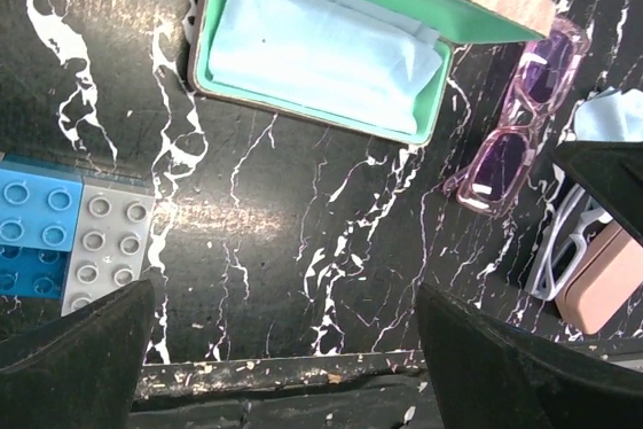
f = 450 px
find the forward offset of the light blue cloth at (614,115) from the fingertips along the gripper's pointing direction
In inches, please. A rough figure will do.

Approximately 9 in.

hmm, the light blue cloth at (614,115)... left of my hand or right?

That's right.

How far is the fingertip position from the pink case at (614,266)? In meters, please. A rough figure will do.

Distance is 0.42 m.

